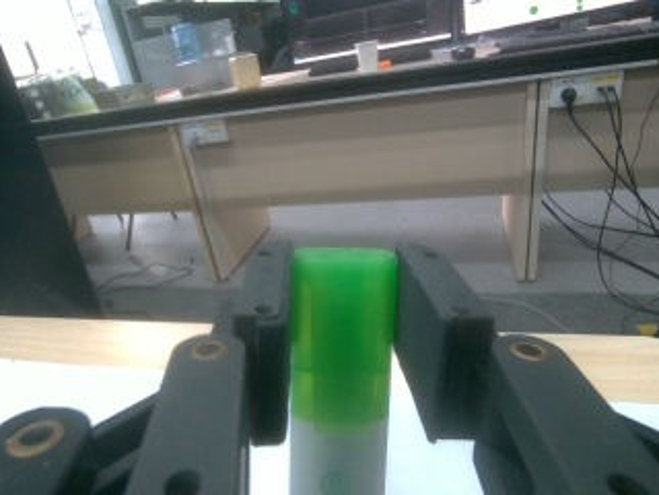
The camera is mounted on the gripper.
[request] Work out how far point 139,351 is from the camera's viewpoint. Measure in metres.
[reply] 0.45
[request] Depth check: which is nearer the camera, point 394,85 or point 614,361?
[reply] point 614,361
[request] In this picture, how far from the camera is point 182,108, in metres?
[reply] 1.35
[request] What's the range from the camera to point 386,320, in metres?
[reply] 0.09
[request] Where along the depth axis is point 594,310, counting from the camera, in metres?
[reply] 1.41
